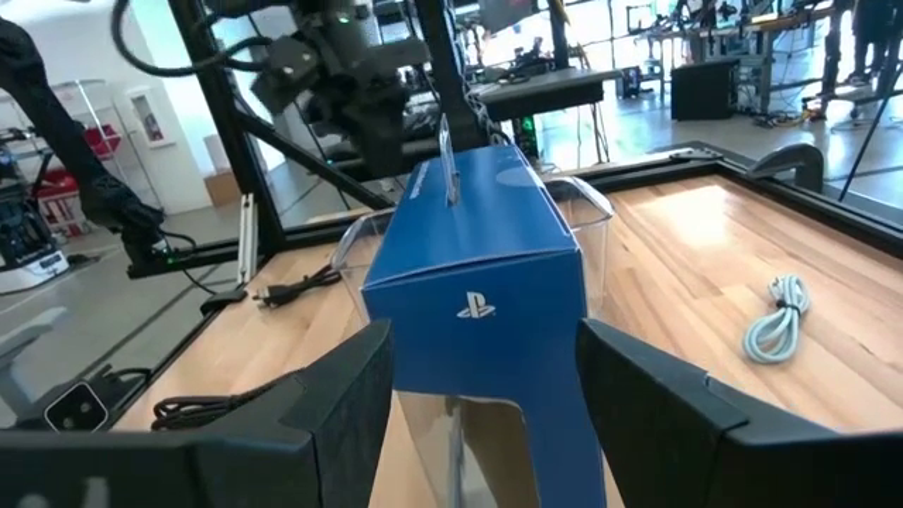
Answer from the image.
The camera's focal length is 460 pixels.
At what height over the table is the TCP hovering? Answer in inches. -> The tips are 7.0 in up.
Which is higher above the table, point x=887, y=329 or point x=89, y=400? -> It's point x=89, y=400.
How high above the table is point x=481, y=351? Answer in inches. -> It's 6.2 in up.
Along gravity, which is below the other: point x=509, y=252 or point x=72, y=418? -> Point x=72, y=418 is lower.
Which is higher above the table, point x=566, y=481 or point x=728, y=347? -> Point x=566, y=481 is higher.
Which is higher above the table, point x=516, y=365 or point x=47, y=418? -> It's point x=516, y=365.
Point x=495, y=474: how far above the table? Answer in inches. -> It's 3.8 in up.
